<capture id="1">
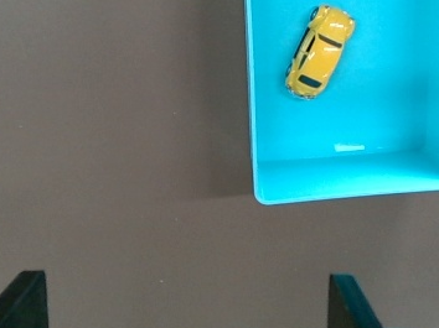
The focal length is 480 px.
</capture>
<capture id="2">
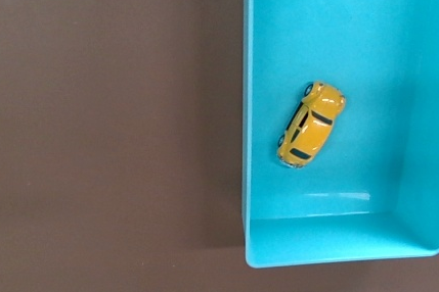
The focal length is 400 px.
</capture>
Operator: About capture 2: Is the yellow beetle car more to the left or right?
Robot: Right.
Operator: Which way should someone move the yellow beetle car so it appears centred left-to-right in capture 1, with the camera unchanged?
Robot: Left.
